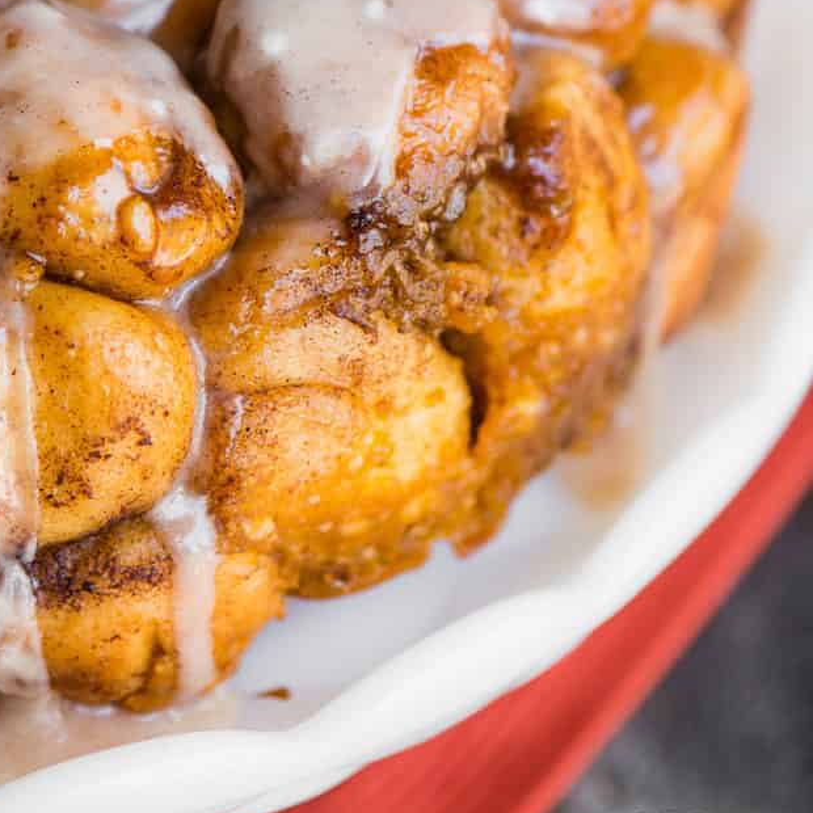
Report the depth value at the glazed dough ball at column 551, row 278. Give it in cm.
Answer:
Its depth is about 39.7 cm.
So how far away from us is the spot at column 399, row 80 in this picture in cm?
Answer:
That's 38.8 cm.
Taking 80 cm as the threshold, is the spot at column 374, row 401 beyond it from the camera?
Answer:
No
